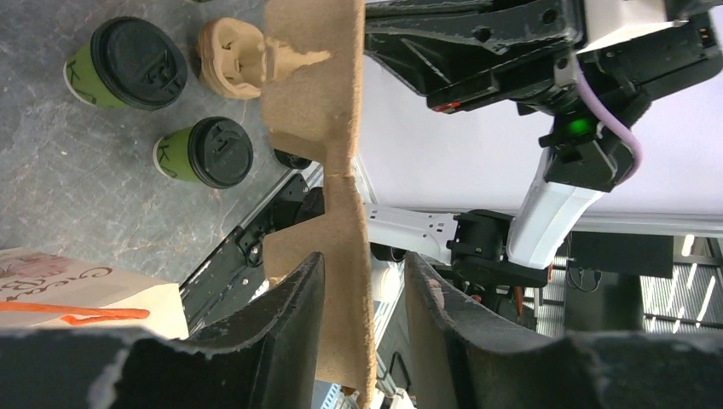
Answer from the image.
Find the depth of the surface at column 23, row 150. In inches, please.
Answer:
14.9 inches from the camera.
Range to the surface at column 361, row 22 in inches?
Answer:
Roughly 6.2 inches.
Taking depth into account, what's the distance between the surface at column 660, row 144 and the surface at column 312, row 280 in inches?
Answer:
Roughly 29.9 inches.
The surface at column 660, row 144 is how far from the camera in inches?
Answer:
Somewhere near 25.1 inches.
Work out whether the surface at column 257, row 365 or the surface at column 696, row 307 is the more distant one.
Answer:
It would be the surface at column 696, row 307.
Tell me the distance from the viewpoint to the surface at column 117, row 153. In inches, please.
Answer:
That's 17.9 inches.
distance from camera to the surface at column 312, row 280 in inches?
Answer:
It's 4.3 inches away.
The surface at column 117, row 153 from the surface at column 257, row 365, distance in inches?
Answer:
My estimate is 19.8 inches.
